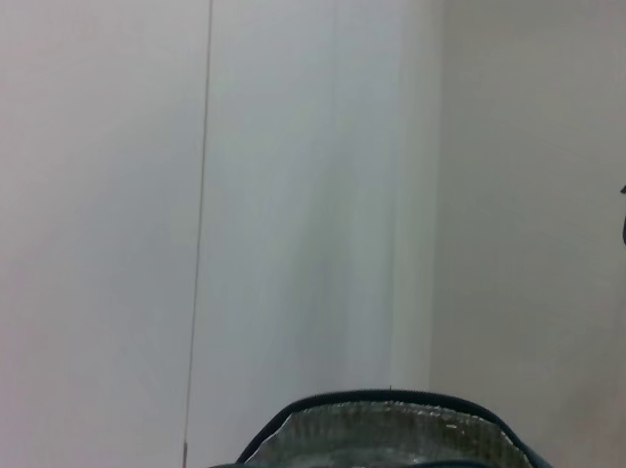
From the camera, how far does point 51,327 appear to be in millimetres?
481

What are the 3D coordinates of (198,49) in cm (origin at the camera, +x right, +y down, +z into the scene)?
(-10.4, -17.0, 64.2)

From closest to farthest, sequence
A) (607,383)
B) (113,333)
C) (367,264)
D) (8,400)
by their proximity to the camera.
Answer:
(8,400) → (113,333) → (367,264) → (607,383)

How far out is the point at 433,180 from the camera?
4.462 feet

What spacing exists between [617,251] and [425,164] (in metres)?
0.37

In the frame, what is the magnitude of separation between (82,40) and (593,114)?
1.04 metres

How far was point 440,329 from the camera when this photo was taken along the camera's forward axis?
134.0 centimetres

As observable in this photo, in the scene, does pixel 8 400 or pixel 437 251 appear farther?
pixel 437 251

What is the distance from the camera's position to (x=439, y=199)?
1372mm

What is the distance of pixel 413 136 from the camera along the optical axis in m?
1.24

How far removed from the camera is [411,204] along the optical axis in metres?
1.23

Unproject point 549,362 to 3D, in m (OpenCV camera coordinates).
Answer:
(0.425, 0.233, 1.259)

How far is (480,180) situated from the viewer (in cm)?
134.6

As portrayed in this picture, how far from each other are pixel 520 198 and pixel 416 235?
218 mm

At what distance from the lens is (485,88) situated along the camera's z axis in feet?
4.51

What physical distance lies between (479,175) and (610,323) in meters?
0.36

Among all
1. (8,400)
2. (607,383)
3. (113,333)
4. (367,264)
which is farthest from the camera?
(607,383)

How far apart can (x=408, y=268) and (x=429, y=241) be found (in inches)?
5.20

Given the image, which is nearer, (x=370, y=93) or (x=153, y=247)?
(x=153, y=247)

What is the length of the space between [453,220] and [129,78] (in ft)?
2.98

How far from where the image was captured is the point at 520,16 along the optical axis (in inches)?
54.09

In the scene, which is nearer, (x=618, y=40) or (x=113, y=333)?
(x=113, y=333)

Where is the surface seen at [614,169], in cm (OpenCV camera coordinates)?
(54.0, -11.7, 126.2)
